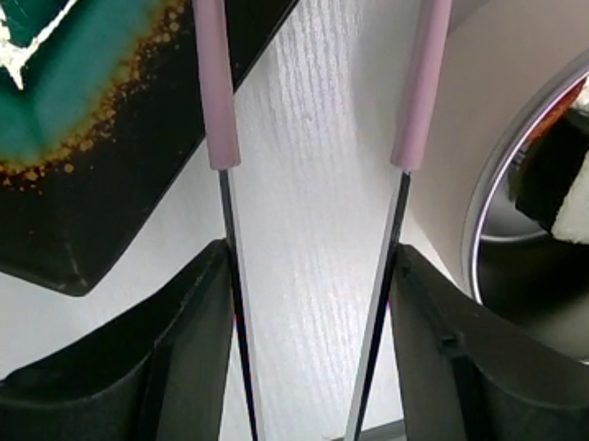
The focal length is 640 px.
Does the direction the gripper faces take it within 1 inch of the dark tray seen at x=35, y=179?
No
